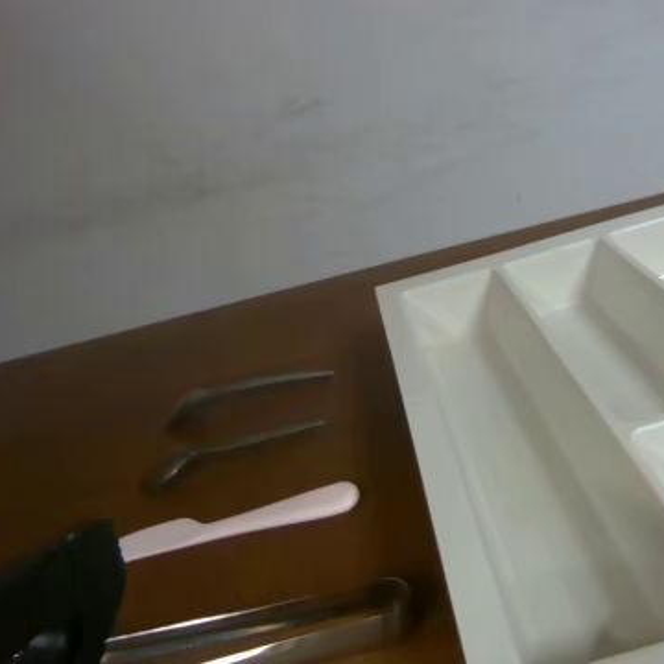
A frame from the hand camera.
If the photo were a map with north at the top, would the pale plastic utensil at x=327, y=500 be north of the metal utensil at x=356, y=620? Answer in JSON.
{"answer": "yes"}
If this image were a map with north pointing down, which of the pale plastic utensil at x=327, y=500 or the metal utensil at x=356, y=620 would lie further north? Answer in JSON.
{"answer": "the metal utensil"}
